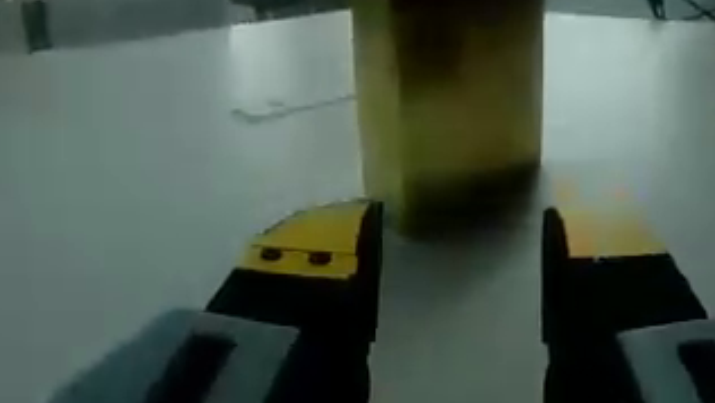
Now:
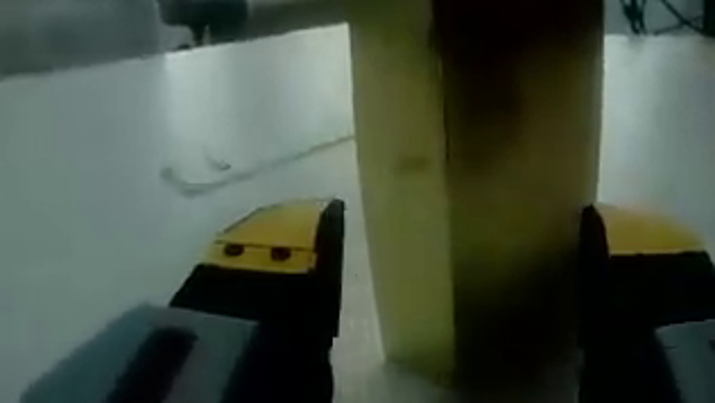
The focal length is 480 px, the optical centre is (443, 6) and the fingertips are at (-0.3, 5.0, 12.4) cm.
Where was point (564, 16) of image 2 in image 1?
[513, 17]
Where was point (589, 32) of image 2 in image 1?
[532, 29]
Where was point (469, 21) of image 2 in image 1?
[426, 22]
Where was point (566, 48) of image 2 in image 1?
[514, 44]
